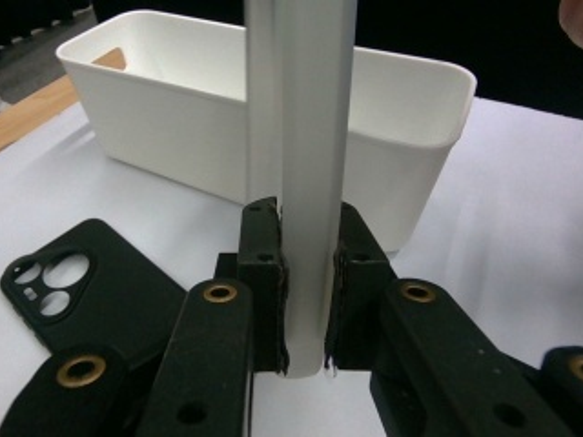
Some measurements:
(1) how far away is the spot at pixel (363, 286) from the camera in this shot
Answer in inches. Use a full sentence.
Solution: The depth of the spot at pixel (363, 286) is 3.1 inches.
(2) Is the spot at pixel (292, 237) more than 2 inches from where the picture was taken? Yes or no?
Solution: yes
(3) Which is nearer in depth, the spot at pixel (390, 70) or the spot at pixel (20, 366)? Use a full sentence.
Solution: Of the spot at pixel (390, 70) and the spot at pixel (20, 366), the lower depth value goes to the spot at pixel (20, 366).
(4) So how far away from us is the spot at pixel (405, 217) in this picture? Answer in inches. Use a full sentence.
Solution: The camera is separated from the spot at pixel (405, 217) by 9.4 inches.
